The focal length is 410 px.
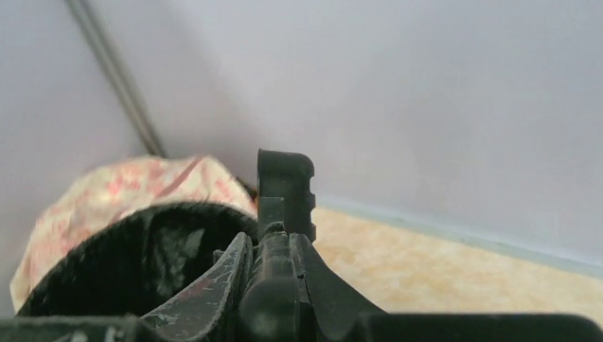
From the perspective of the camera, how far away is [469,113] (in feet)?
1.712

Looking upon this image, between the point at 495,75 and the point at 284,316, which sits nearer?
the point at 284,316

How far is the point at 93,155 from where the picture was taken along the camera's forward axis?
0.793 metres

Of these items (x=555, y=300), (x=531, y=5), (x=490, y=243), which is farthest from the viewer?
(x=490, y=243)

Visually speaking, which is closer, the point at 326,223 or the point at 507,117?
the point at 507,117

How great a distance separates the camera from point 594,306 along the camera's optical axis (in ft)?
1.714

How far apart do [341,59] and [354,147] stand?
15.1cm

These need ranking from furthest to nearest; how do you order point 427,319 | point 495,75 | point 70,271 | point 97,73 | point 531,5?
point 97,73 → point 495,75 → point 531,5 → point 70,271 → point 427,319

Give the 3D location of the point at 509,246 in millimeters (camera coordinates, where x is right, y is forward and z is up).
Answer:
(307, 610, -112)

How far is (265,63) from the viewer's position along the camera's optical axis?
62.5cm

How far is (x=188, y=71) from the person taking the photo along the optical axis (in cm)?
71.5

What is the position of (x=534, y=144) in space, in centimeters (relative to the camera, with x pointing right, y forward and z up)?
(28.4, 51.0, 3.2)

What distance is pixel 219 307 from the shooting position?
0.079m

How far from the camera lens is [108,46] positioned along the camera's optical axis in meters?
0.753

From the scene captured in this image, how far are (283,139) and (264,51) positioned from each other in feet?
0.543

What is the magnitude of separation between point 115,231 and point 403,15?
0.391 metres

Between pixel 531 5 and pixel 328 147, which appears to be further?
pixel 328 147

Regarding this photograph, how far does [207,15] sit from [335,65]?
0.212 m

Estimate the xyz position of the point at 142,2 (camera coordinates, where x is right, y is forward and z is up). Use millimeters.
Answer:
(-257, 656, 271)

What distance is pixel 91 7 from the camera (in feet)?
2.326

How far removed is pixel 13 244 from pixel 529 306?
815 mm

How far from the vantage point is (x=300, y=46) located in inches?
22.70

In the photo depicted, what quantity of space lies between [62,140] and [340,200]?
0.519 metres
